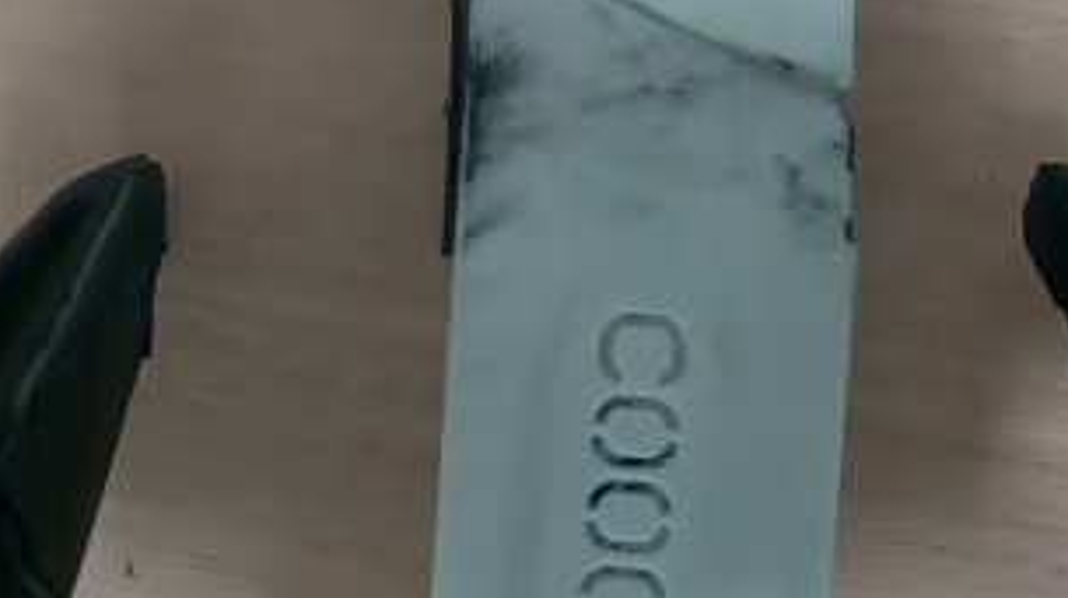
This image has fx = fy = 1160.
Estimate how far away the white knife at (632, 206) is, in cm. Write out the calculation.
True size: about 4.3 cm
Edges: (448, 192), (856, 224)
Size in pixels = sqrt((856 - 448)^2 + (224 - 192)^2) = 409 px
Distance from the camera = focal length * true size / size in pixels = 1160 * 4.3 / 409 = 12.2 cm
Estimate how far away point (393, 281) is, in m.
0.141
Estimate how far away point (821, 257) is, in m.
0.122
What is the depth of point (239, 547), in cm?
13.8
